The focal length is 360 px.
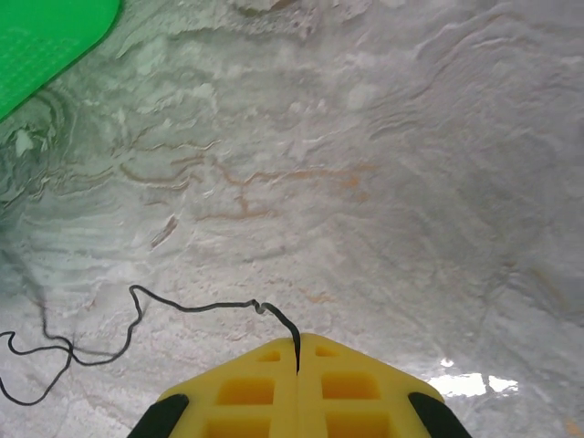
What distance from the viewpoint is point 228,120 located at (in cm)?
16.3

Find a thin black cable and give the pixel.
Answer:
(196,308)

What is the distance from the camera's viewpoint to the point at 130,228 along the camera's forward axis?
19.8 cm

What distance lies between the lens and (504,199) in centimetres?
11.4

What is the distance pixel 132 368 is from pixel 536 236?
0.681 ft

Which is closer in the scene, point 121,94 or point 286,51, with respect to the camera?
point 286,51

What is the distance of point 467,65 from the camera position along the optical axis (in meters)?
0.117

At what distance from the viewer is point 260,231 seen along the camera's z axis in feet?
0.518

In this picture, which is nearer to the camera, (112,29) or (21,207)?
(112,29)

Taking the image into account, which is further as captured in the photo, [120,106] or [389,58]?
[120,106]

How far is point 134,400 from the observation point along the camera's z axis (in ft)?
0.666

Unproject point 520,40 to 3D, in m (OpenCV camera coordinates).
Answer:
(0.071, -0.056, 0.110)

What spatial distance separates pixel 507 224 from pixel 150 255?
16.6 centimetres

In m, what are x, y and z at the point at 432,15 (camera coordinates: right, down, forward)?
(0.048, -0.070, 0.121)

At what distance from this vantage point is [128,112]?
7.66 inches

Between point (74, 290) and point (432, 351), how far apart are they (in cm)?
21.4

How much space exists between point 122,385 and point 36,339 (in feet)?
0.303

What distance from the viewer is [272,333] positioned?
6.20 inches
